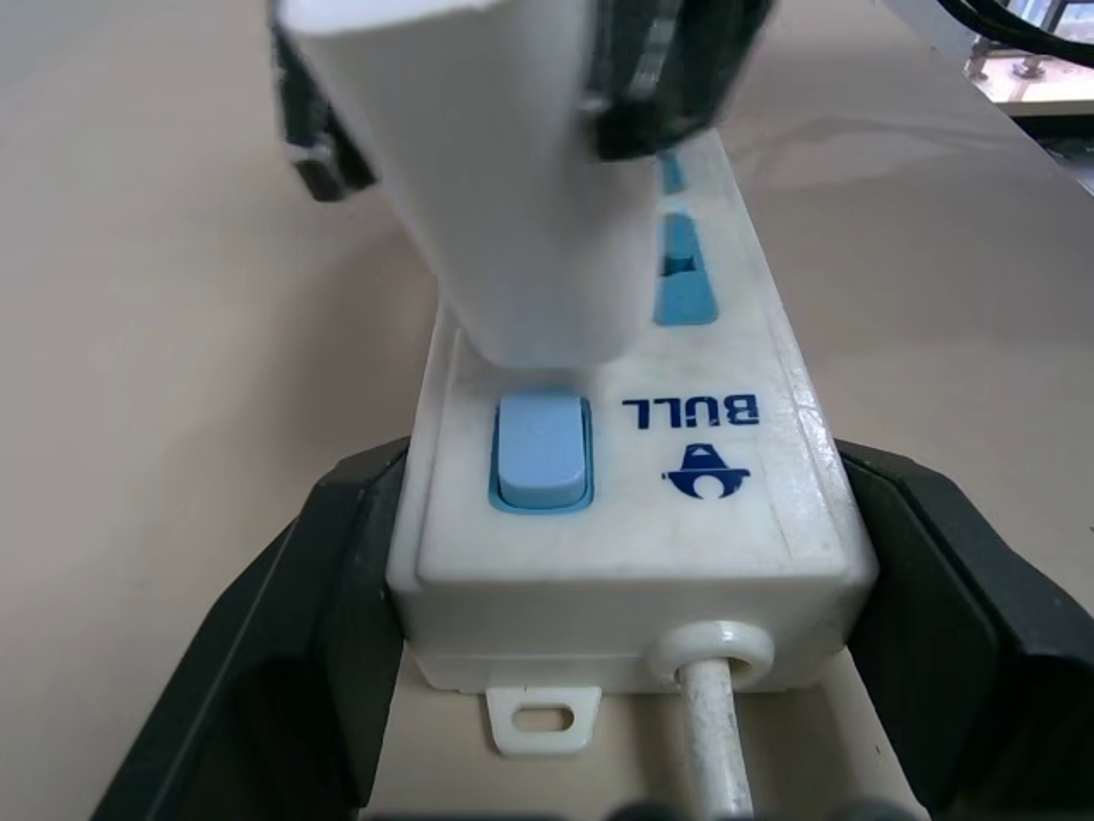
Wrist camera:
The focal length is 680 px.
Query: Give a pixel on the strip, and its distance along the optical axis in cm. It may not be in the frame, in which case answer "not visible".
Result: (718, 496), 8.3cm
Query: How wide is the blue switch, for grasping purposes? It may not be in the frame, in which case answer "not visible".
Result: About 1.2cm across.
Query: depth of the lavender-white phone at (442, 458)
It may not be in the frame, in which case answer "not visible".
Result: not visible
